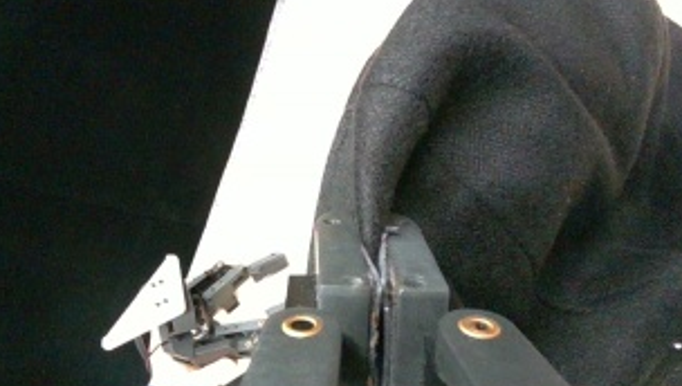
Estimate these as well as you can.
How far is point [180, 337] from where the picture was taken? 41.8 cm
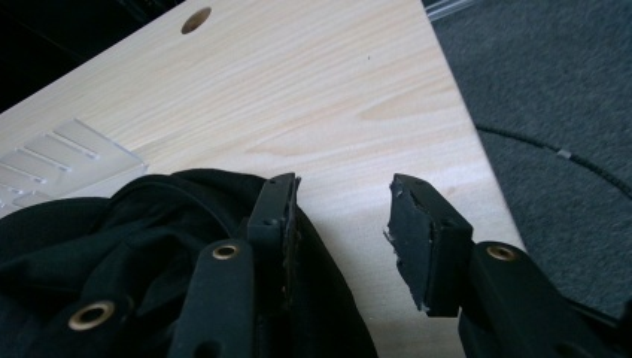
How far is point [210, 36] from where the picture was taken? 37.7 cm
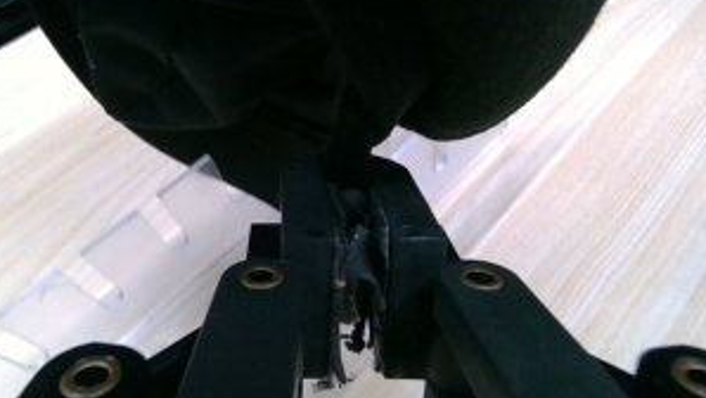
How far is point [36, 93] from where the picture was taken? 37.5 cm
